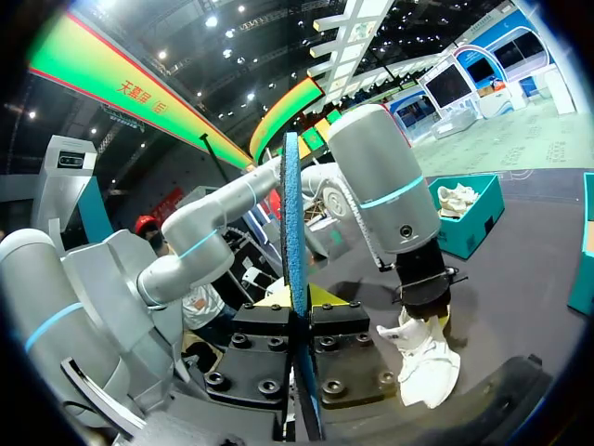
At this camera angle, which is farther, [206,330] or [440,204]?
[206,330]

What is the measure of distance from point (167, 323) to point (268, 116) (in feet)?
26.663

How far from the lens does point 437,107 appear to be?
528.0 cm

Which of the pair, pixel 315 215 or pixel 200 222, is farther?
pixel 315 215

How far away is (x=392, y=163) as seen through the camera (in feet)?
0.644

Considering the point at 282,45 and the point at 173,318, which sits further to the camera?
the point at 282,45

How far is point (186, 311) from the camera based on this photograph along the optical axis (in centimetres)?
113.7

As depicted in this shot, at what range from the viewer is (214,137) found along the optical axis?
6.555 m

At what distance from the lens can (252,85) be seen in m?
5.850

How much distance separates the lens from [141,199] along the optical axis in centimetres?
599.7

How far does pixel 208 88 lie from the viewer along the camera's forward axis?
194.82 inches

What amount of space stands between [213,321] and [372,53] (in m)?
9.317

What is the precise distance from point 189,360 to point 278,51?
7454 mm

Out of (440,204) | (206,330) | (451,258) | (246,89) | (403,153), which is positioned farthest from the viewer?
(246,89)

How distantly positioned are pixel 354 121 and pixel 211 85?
6868mm

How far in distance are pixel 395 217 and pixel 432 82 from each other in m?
8.201

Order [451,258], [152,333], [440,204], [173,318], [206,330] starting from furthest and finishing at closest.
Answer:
[206,330]
[440,204]
[451,258]
[173,318]
[152,333]

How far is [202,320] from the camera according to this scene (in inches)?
47.05

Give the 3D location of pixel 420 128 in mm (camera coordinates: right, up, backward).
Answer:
(4844, 3430, -6355)

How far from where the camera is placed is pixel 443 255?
53.3cm

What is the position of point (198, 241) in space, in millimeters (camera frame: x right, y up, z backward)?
(-231, -62, -396)

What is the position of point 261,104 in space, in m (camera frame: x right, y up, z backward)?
(-1.607, 4.401, -6.982)

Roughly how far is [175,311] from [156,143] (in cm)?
742.7
